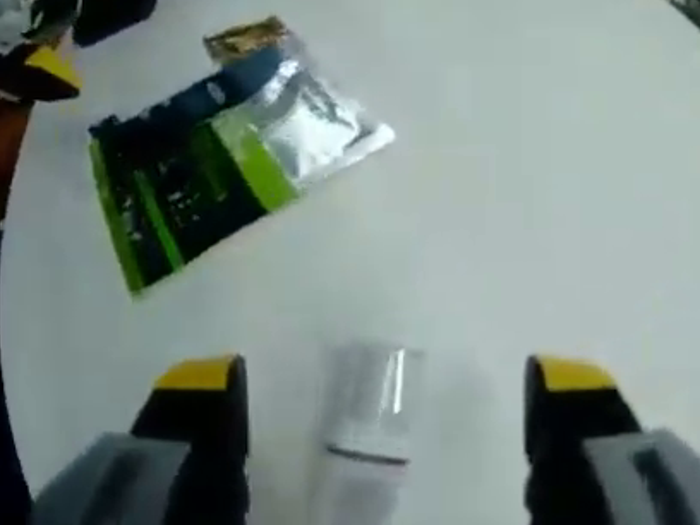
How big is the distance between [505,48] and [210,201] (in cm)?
25.2

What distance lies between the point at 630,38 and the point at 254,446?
0.545 metres

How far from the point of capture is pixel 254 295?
0.508 feet

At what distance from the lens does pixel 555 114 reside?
0.208 meters

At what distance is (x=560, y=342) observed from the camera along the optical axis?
0.148 m

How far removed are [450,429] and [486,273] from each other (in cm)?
7.4

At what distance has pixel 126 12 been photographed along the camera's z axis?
236 millimetres

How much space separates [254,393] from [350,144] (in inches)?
5.22

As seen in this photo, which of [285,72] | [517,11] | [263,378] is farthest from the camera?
[517,11]

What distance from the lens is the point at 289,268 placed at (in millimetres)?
160

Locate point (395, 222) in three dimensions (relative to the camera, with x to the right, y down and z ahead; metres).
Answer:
(0.022, -0.019, 0.171)

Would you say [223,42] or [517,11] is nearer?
[223,42]

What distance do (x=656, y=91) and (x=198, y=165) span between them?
41.9cm

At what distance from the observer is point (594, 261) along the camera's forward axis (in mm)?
164

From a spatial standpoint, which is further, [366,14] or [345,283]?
[366,14]

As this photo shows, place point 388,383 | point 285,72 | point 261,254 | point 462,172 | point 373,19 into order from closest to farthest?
point 388,383
point 261,254
point 462,172
point 285,72
point 373,19

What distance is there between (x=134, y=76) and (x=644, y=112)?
43.2 centimetres

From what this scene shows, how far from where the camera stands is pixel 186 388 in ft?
0.306

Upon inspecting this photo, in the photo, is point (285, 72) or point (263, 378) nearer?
point (263, 378)

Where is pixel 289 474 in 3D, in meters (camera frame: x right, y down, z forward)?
(-0.026, 0.086, 0.126)

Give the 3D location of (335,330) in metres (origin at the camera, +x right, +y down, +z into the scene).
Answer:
(-0.006, 0.029, 0.150)

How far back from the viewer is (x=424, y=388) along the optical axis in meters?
0.141

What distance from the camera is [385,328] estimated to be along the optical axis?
15.1 cm
